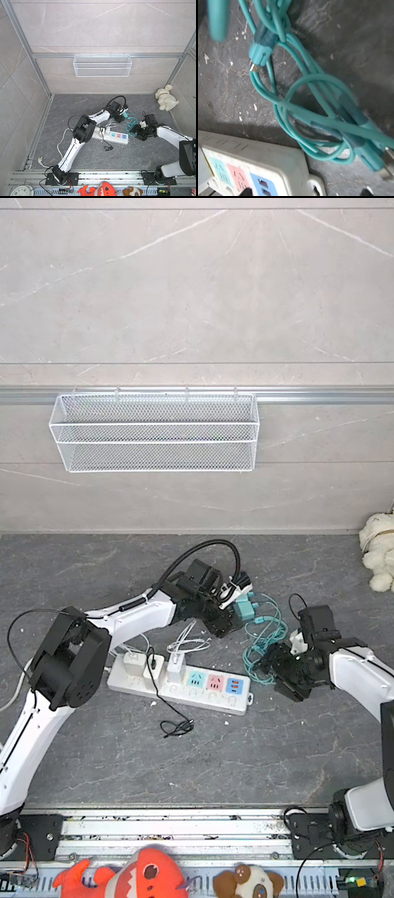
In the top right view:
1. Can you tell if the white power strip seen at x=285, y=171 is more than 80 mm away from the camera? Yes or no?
Yes
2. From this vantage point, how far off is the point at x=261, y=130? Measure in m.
0.173 m
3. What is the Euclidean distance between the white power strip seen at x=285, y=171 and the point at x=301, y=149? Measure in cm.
2.6 cm
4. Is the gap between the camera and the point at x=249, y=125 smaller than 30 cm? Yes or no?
Yes
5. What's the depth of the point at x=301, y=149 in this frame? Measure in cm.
14.4 cm
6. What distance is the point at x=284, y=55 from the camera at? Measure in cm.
11.9 cm
